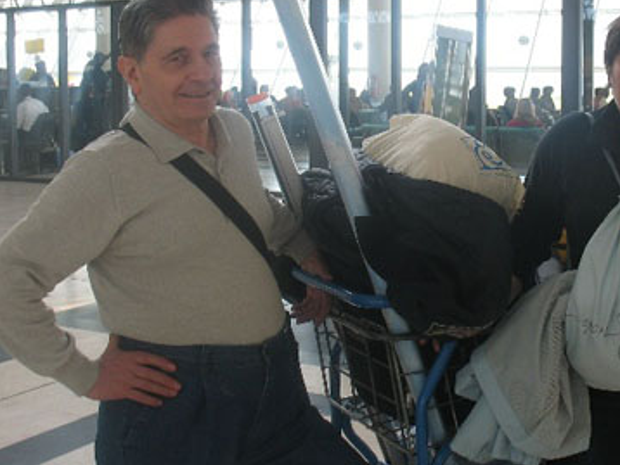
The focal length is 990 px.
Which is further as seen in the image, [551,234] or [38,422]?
[38,422]

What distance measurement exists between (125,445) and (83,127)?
1370cm

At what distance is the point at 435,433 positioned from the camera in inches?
77.2

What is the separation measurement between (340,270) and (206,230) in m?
0.30

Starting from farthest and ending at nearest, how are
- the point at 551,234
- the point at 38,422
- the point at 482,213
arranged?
the point at 38,422
the point at 551,234
the point at 482,213

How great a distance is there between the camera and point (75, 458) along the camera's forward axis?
3903 millimetres

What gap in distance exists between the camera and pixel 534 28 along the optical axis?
541 inches

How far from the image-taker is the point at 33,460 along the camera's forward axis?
3900 millimetres

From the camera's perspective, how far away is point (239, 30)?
13.5 metres

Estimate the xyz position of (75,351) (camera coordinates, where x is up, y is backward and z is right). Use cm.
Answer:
(-20, -174, -40)

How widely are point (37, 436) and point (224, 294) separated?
105 inches

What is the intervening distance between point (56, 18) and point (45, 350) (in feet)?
45.9

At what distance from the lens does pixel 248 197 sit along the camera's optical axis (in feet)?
6.14

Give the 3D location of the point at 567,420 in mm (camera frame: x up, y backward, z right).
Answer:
(-352, -1828, 479)

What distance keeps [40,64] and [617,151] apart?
14508 millimetres

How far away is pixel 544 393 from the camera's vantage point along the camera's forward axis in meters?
1.80

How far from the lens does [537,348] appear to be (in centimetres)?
181

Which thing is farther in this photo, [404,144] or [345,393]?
[345,393]

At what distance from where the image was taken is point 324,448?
200 centimetres

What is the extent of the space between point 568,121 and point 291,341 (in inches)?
28.9

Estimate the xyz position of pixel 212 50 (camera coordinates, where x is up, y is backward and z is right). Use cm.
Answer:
(33, -178, -18)

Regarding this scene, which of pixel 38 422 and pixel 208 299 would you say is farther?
pixel 38 422

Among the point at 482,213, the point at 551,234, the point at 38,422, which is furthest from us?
the point at 38,422
